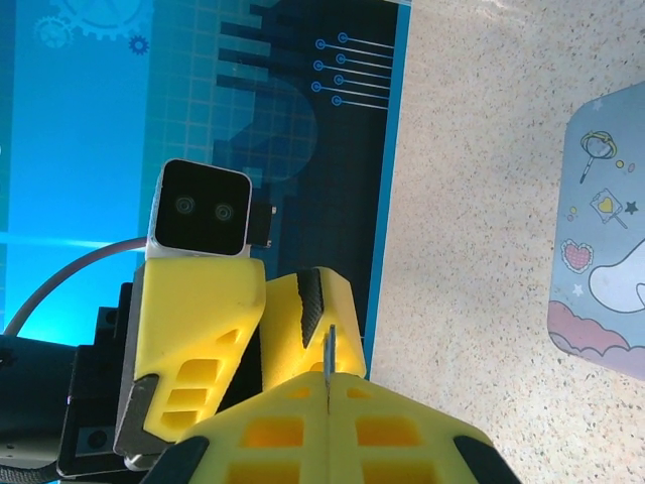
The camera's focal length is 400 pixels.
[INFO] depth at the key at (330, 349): 10 cm
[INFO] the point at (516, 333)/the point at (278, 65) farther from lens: The point at (278, 65)
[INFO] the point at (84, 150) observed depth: 63 cm
